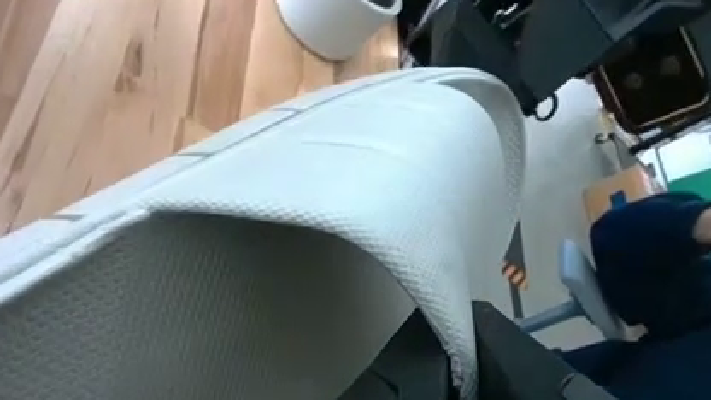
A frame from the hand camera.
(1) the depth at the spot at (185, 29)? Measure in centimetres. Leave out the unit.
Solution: 45
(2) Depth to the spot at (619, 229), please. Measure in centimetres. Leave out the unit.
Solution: 86
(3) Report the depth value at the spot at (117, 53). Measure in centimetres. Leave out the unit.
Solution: 39
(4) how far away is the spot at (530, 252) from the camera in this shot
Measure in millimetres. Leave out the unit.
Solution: 2647
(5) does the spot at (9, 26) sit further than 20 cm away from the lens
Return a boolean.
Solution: True
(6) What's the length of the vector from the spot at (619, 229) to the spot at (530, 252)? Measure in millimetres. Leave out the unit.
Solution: 1846
